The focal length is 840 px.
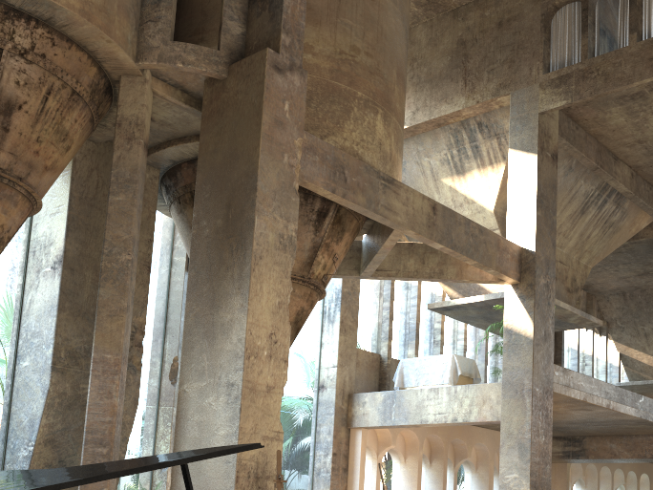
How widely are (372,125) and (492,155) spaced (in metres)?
5.30

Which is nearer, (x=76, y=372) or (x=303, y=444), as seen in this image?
(x=76, y=372)

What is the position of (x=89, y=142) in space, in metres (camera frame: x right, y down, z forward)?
(-3.20, -1.34, 12.00)

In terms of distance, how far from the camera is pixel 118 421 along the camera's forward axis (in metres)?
9.14

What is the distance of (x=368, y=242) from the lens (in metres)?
14.5

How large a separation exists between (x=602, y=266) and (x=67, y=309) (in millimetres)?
16505

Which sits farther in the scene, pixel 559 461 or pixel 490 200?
pixel 559 461

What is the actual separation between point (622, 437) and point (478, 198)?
291 inches

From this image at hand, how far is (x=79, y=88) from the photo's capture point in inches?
391

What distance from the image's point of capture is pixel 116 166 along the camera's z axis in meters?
9.90

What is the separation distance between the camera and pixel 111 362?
362 inches

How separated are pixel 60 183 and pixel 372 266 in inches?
203

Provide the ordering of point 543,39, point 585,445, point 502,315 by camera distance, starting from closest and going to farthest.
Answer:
point 543,39, point 502,315, point 585,445

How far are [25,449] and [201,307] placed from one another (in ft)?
11.6

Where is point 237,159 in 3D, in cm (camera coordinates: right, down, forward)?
(-97, -91, 960)

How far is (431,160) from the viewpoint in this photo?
17941 millimetres

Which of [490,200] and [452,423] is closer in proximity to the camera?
[452,423]

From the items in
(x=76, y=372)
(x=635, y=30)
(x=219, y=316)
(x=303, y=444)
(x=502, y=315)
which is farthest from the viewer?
(x=303, y=444)

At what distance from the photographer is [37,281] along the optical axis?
11682 mm

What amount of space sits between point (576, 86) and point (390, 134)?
4.20 m

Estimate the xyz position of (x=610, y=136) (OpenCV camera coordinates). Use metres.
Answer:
(5.74, -2.17, 17.34)

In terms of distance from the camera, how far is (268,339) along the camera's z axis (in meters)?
8.92

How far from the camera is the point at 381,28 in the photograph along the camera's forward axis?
13.0m
